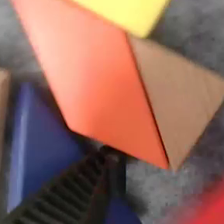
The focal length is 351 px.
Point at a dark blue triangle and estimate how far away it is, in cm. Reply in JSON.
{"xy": [40, 149], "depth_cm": 11.0}
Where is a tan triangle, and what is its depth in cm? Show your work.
Pixel: (179, 102)
Edge pixels: (149, 102), (223, 78)
Span in the image = sqrt((223 - 149)**2 + (102 - 78)**2) = 78 px
Physical span ~ 2.3 cm
Distance from the camera = focal length * physical span / span in the image = 351 * 2.3 / 78 = 10.3 cm
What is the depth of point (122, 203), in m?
0.13
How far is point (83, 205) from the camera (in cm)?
9.5
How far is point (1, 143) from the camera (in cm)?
11.6
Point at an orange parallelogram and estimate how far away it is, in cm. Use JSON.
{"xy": [91, 91], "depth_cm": 10.6}
